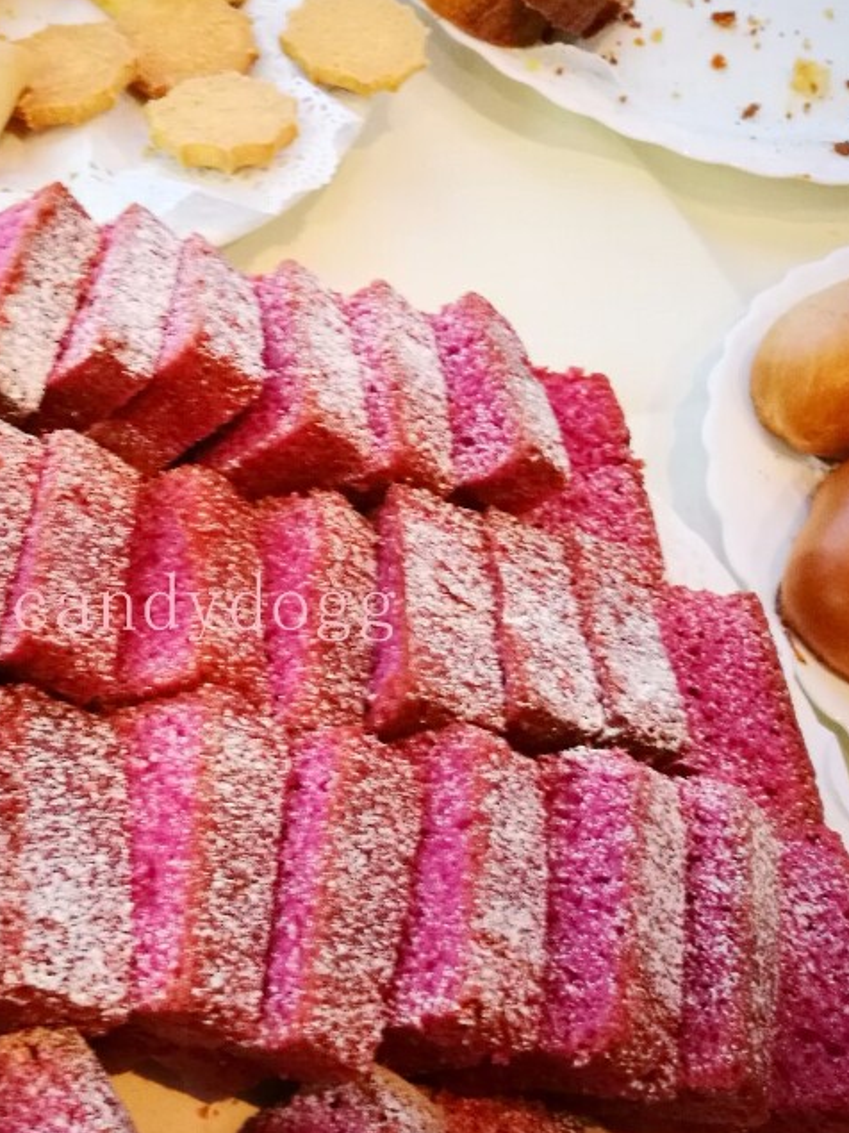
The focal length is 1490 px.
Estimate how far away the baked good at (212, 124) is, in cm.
56.1
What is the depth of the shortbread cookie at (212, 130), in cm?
56.1
